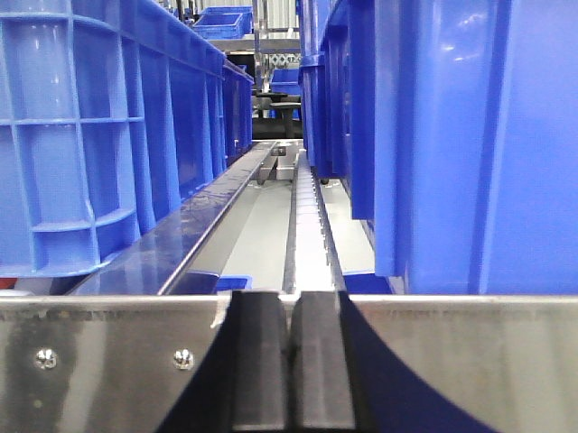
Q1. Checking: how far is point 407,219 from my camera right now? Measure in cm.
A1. About 20.4 centimetres

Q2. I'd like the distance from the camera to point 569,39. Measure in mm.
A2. About 171 millimetres

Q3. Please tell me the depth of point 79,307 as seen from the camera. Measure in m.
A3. About 0.193 metres

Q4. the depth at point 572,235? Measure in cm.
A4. About 19.3 centimetres

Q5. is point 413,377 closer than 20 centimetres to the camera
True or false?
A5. True

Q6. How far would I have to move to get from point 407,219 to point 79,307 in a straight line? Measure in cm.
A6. About 14.9 centimetres

